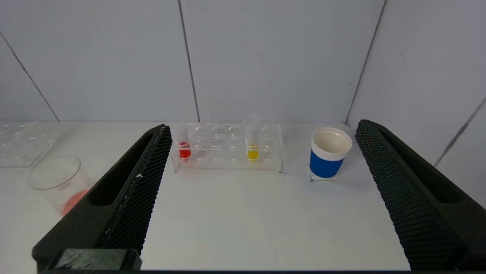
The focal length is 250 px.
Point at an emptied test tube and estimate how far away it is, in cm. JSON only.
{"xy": [250, 136], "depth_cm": 48.2}
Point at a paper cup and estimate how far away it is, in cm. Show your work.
Location: (331, 143)
Endpoints: (328, 178), (332, 128)
Size in the image = √((332 − 328)² + (178 − 128)²) = 50 px
Actual size ≈ 10.3 cm
Depth = focal length × actual size ÷ size in the image = 250 × 10.3 ÷ 50 = 51.5 cm
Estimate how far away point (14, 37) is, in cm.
53.0
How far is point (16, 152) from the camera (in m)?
0.580
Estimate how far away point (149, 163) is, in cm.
9.6
